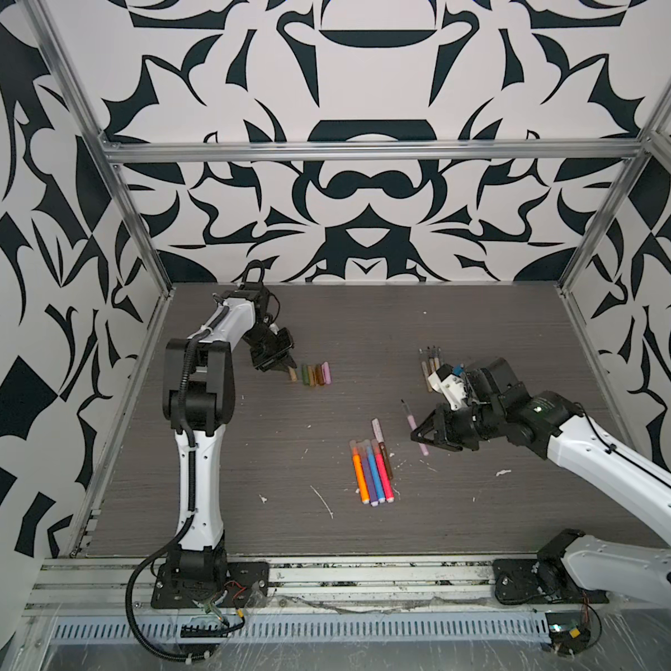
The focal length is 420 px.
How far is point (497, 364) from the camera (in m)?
0.624
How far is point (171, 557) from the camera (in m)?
0.649
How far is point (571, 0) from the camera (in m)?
0.758
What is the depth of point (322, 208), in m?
1.091
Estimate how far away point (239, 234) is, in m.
1.148
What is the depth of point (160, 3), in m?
0.753
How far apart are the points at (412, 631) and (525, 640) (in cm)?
18.6
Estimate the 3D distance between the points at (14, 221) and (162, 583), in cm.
67.5
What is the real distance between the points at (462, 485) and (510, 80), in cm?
82.9
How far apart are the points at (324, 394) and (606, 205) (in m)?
0.842
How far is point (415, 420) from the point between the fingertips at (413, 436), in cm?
3.1
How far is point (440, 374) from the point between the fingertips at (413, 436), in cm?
12.5
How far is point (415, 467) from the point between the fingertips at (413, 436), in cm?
15.8
